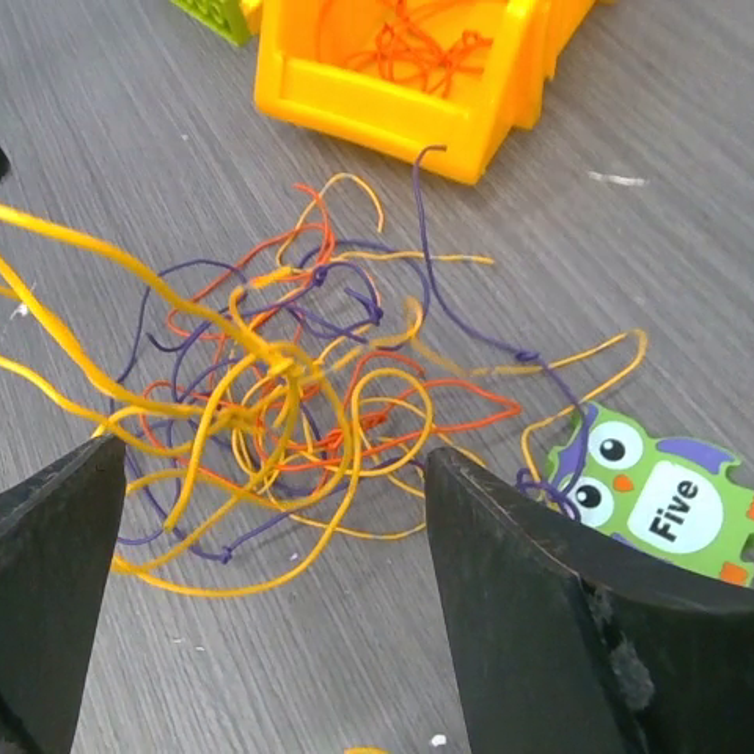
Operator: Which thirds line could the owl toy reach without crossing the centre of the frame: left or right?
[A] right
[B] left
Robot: [A]
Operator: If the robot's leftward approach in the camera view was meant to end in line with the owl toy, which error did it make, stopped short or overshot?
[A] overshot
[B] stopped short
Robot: [A]
